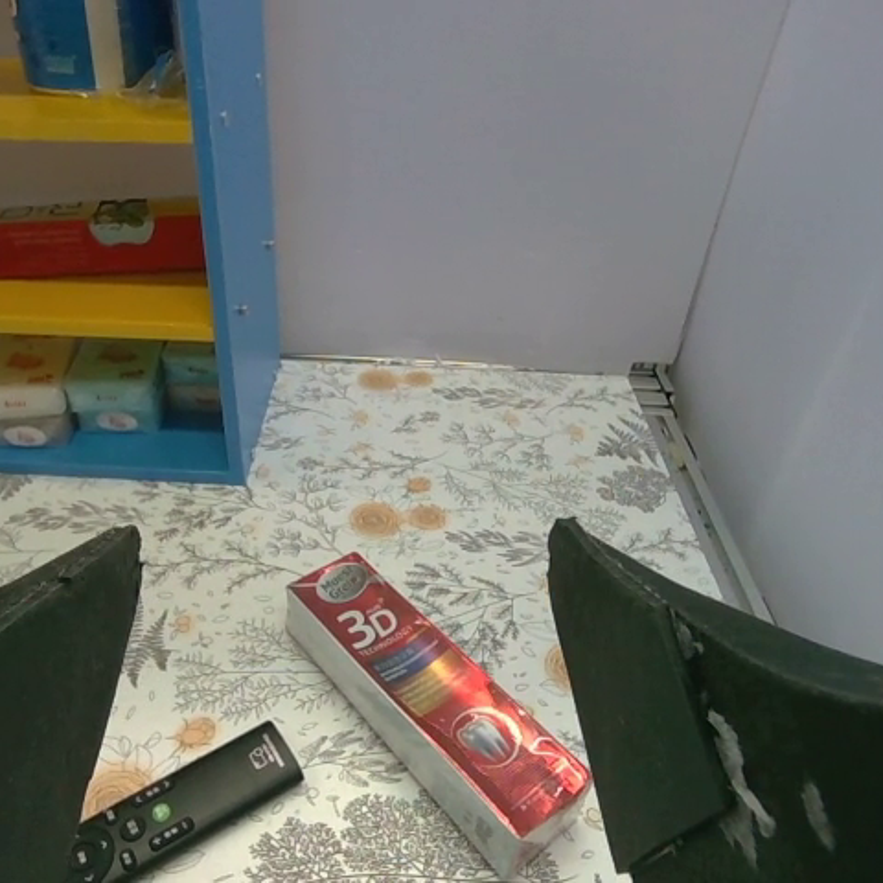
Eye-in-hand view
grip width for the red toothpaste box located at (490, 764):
0.065 m
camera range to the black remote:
0.359 m
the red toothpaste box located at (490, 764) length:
0.195 m
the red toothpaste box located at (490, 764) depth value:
0.353 m
